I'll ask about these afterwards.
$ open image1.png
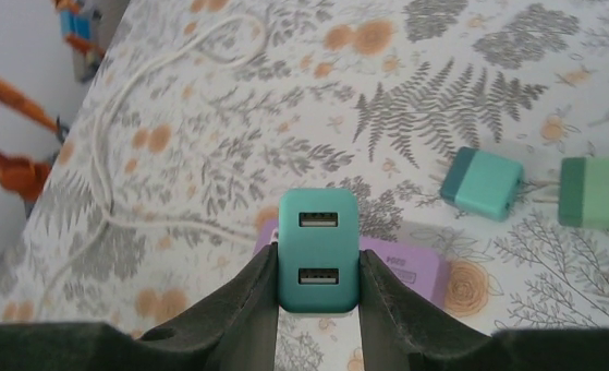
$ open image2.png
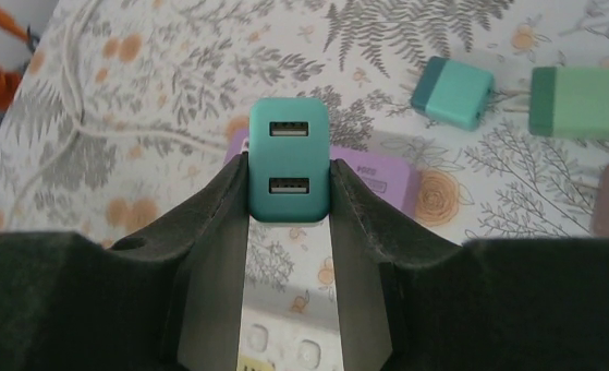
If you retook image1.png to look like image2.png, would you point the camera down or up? down
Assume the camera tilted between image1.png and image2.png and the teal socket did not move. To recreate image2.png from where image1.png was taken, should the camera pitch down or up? down
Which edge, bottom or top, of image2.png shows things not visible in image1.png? bottom
